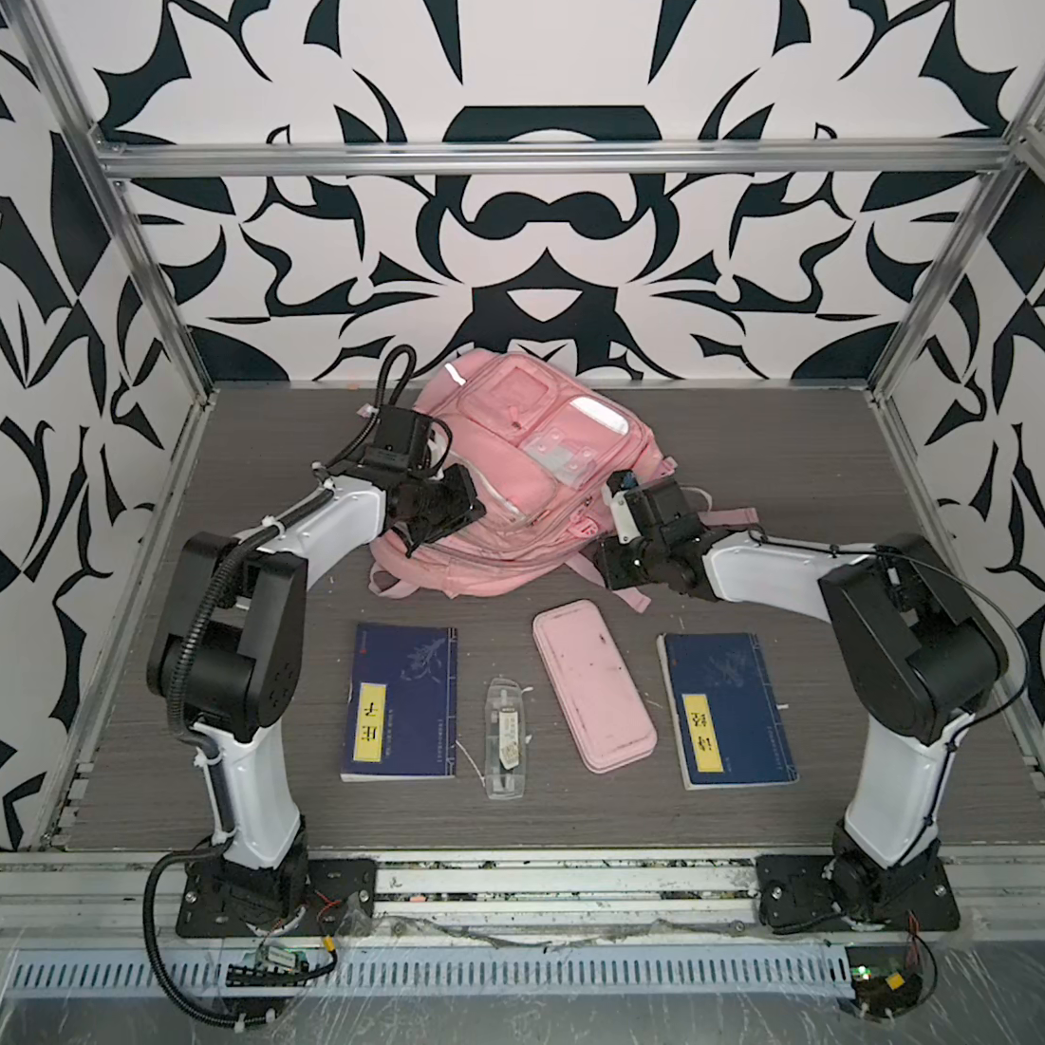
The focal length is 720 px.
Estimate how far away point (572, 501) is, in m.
1.02
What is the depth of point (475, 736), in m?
0.87
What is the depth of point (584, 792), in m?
0.83
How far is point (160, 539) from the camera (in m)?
1.09
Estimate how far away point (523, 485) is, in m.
1.02
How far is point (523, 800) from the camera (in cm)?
81.7
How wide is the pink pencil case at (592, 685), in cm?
9.2
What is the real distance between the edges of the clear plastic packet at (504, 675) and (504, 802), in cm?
14.3
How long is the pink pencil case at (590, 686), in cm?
22.1
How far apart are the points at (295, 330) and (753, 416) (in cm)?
79.4
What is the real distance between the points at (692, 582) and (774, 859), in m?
0.32
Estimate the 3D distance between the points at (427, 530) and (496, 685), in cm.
21.2
